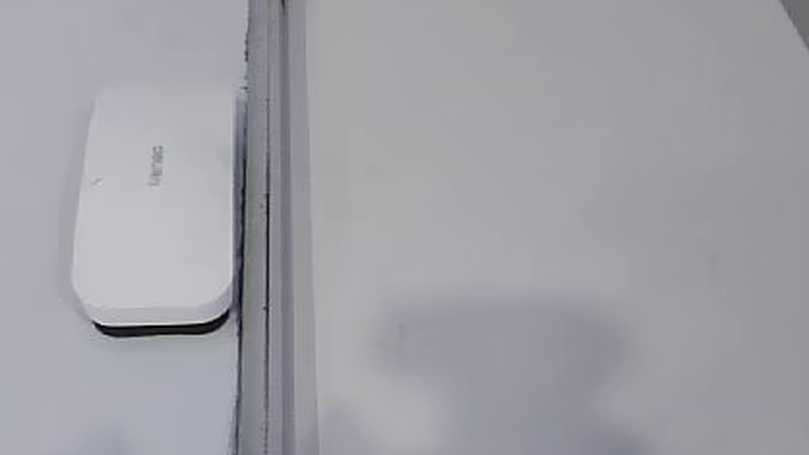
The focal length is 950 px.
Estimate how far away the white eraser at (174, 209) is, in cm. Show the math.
Physical span ≈ 6.3 cm
Edge pixels: (79, 208), (235, 211)
Span in pixels = sqrt((235 - 79)^2 + (211 - 208)^2) = 156 px
Depth = focal length * physical span / span in pixels = 950 * 6.3 / 156 = 38.4 cm
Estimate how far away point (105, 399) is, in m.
0.363
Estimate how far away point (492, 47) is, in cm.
49.4
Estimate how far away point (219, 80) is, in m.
0.473
